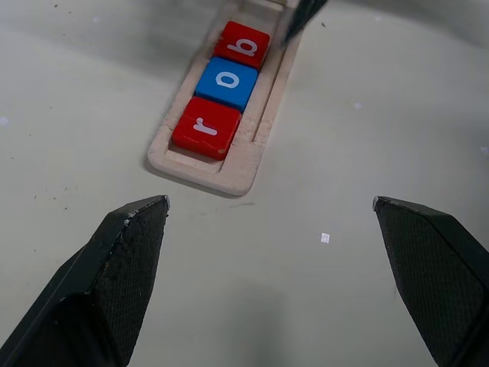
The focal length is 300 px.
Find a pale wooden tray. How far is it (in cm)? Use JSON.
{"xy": [229, 177], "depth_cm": 16.1}
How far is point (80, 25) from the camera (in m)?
0.190
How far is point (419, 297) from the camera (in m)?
0.077
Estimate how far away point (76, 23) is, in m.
0.190
